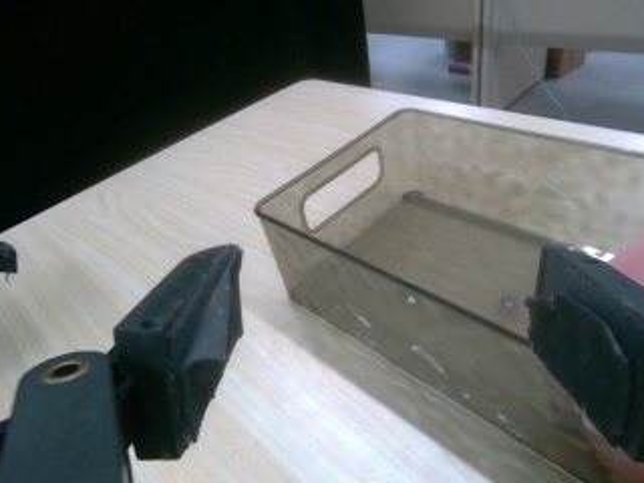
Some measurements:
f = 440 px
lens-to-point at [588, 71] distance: 81.3 inches.
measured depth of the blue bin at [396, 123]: Blue bin not visible.
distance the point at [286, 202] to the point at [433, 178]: 5.4 inches.
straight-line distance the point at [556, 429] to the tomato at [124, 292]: No tomato in view.
